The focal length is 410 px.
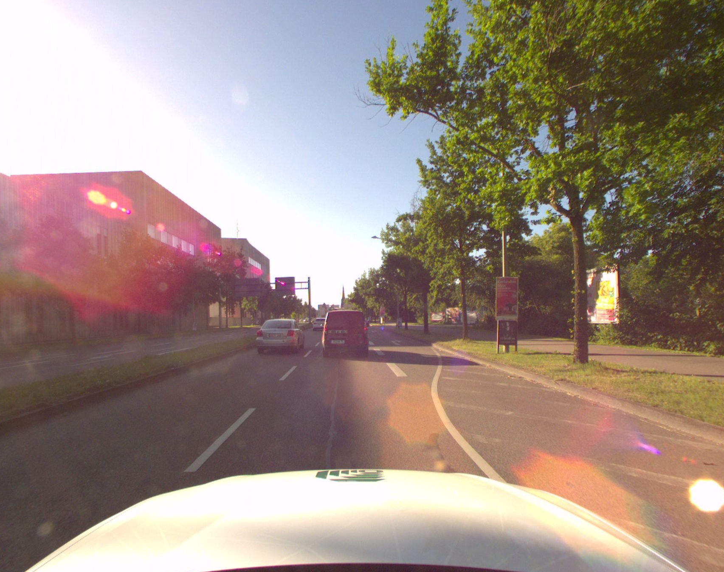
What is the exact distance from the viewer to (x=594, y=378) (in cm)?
854

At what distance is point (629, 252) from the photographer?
15347 mm

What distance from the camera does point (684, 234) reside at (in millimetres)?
14273

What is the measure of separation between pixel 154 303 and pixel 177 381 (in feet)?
136

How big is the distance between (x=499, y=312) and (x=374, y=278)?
175ft

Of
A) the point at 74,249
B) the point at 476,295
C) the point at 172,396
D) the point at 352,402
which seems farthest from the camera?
the point at 476,295

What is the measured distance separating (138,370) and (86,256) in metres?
24.7

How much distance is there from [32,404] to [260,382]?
14.2 feet

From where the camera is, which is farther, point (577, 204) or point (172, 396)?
point (577, 204)

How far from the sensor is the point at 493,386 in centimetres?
861

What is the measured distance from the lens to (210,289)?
2358 inches

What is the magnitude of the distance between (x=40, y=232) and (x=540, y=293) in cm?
3522

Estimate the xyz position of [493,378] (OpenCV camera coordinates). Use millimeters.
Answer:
(3042, 2160, 9633)

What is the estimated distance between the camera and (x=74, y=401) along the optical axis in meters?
6.64

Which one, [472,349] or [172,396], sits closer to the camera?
[172,396]

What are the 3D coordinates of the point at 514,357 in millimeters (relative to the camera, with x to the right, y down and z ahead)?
(4720, 2224, 12945)

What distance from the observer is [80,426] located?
566 centimetres

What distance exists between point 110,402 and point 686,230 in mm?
16632

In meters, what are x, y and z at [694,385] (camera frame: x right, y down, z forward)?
(6.10, 1.82, 7.75)

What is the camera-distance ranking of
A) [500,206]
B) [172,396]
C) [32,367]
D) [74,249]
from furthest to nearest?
[74,249]
[32,367]
[500,206]
[172,396]

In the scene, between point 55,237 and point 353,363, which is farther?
point 55,237

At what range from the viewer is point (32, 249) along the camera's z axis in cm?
2845

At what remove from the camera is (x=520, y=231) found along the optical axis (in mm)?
19479
